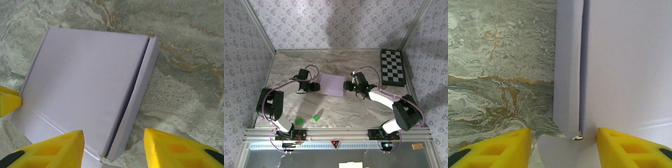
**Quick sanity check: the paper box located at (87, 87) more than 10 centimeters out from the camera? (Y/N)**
Y.

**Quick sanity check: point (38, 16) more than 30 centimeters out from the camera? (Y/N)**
Y.

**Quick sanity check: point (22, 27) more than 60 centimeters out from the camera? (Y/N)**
N.

